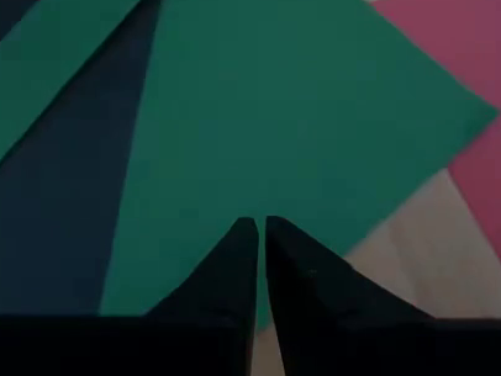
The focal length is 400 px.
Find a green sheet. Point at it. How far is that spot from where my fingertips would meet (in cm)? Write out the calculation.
Where the fingertips would meet: pixel (257, 233), depth: about 10.9 cm
Green sheet: pixel (293, 115), depth: about 14.0 cm
Ahead = object depth - fingertip depth = 14.0 - 10.9 = 3.1 cm
Right of the fingertips: about 1.6 cm
Down from the fingertips: about -3.6 cm
Total distance = sqrt(ahead^2 + right^2 + down^2) = sqrt(3.1^2 + 1.6^2 + (-3.6)^2) = 5.0 cm
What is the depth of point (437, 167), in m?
0.13
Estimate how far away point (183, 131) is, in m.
0.15
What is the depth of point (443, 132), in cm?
13.0
